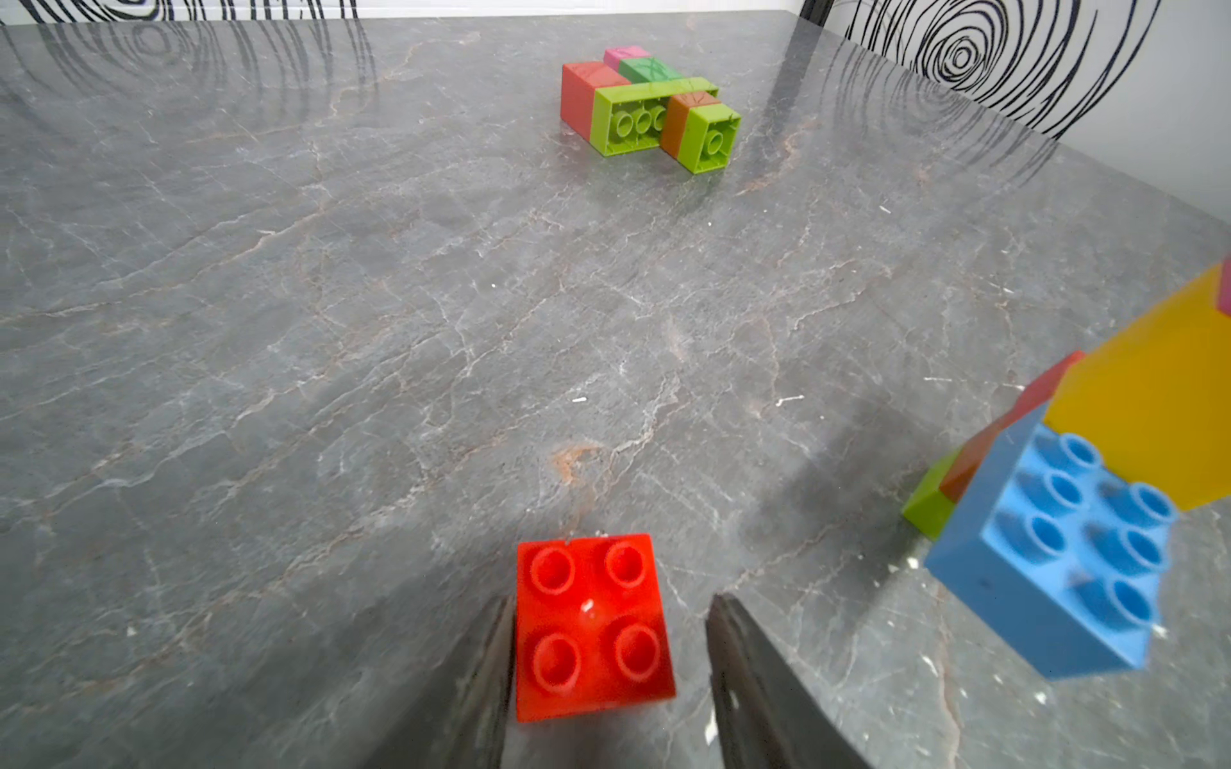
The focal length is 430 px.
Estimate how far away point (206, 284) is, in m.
0.178
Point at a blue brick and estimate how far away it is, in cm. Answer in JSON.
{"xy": [1049, 551], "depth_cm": 8.9}
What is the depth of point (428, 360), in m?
0.171
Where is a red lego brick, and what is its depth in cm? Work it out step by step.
Pixel: (592, 628)
Opposite edges: (516, 633), (662, 612)
Size in the image = √((662 - 516)² + (633 - 612)²) = 148 px
Physical size ≈ 3.0 cm
Distance from the camera = focal length × physical size / size in the image = 430 × 3.0 / 148 = 8.7 cm
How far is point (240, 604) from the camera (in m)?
0.116
